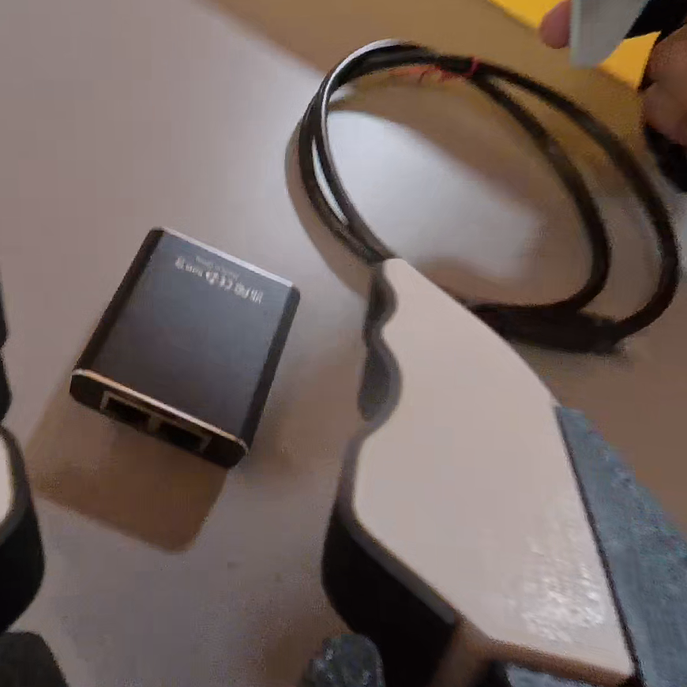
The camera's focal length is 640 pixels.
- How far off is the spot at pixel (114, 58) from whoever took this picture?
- 247 millimetres
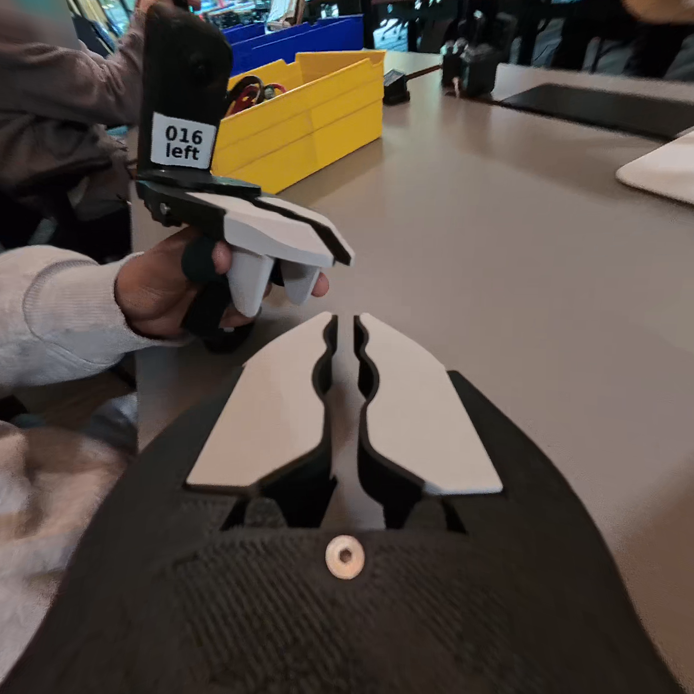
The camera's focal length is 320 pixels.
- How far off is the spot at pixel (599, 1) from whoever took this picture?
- 1276 millimetres
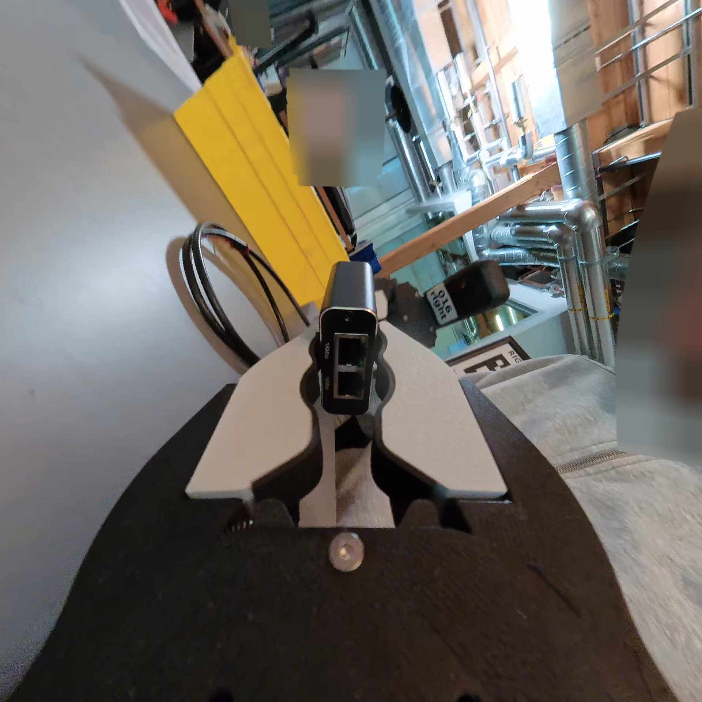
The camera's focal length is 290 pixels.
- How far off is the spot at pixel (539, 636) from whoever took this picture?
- 41 millimetres
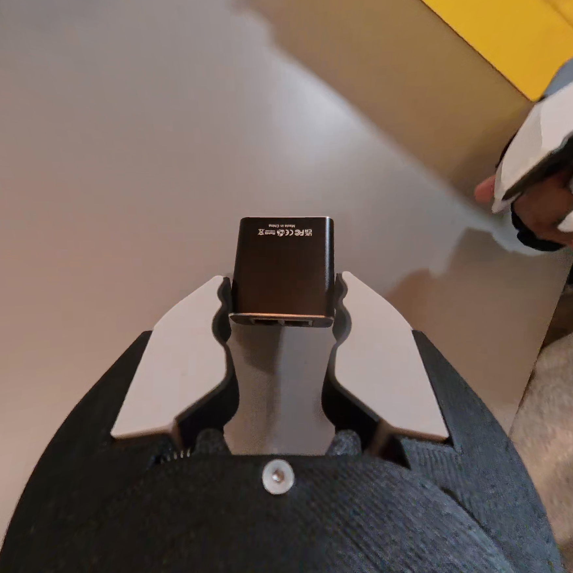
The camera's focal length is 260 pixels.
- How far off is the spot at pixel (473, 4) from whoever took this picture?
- 239 millimetres
